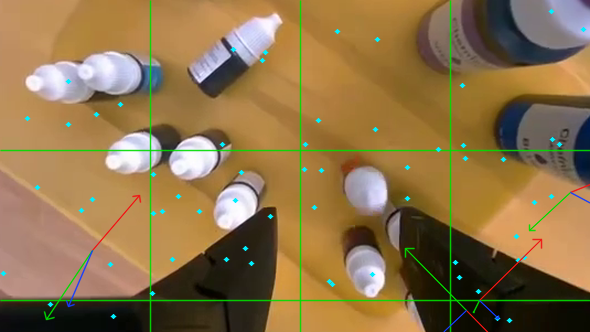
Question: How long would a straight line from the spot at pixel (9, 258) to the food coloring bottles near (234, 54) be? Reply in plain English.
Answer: Approximately 18.8 centimeters.

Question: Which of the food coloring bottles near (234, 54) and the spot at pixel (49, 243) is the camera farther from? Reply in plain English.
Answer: The more distant is the spot at pixel (49, 243).

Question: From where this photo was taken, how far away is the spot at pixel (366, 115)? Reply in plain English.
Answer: It's roughly 18.3 centimeters from the lens.

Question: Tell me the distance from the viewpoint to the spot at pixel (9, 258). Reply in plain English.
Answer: Approximately 21.8 centimeters.

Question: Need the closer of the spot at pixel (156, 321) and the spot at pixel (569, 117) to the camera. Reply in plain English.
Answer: Looks like the spot at pixel (156, 321).

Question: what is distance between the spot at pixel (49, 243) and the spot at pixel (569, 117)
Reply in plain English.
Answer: About 27.0 centimeters, straight-line.

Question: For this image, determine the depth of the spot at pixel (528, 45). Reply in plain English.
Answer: 9.5 centimeters.

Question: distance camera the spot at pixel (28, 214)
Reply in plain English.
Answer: 21.2 centimeters, roughly.

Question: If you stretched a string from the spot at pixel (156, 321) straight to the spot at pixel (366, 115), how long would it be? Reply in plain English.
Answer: They're about 16.0 centimeters apart.

